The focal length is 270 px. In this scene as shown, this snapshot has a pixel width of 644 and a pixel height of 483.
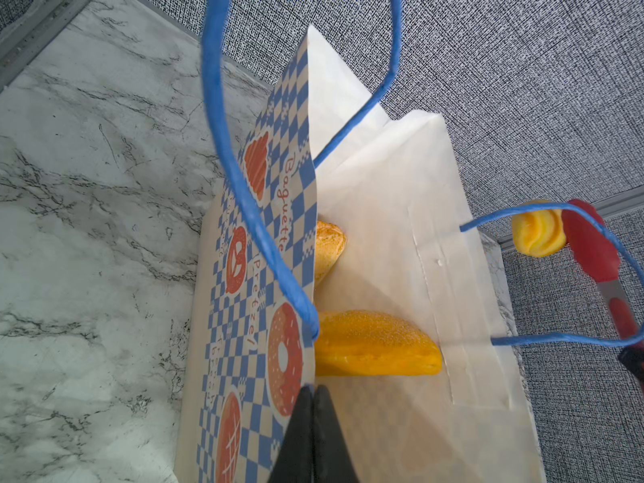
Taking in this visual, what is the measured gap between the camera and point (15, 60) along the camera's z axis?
29.1 centimetres

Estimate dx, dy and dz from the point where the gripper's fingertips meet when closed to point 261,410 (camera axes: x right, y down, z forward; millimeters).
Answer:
(-21, 18, 25)

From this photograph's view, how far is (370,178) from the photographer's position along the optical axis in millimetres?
270

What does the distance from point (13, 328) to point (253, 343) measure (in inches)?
10.19

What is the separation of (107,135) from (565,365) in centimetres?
102.5

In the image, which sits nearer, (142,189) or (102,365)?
(102,365)

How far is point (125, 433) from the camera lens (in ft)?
0.819

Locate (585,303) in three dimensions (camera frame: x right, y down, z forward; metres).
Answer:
(0.652, 0.143, 0.704)

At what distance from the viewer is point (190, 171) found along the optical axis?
370 mm

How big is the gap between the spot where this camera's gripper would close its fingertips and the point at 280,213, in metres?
0.073

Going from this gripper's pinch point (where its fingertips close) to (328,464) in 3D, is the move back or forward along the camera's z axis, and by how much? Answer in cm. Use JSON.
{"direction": "back", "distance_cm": 3.0}

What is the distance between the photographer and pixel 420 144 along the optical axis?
0.743ft

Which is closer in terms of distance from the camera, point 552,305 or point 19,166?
point 19,166

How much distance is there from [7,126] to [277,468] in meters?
0.417

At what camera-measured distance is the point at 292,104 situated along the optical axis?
14.1 cm

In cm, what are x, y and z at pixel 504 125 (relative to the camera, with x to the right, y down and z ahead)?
(37.3, -22.3, 58.1)

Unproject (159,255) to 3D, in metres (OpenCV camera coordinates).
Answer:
(-0.196, 0.016, 0.314)

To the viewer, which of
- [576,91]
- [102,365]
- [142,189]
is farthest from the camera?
[576,91]

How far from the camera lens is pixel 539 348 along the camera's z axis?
744 millimetres

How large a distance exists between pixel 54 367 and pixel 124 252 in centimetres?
11.6

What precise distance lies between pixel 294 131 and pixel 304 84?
23 millimetres

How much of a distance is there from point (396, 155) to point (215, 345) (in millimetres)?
211

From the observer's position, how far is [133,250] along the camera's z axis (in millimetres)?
299

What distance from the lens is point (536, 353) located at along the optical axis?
744 mm

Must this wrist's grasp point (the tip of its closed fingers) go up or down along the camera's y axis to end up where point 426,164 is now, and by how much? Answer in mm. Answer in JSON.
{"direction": "up", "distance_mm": 110}

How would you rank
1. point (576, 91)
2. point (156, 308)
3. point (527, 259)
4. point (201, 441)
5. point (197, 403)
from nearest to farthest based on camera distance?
1. point (201, 441)
2. point (197, 403)
3. point (156, 308)
4. point (576, 91)
5. point (527, 259)

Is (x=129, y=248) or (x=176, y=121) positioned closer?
(x=129, y=248)
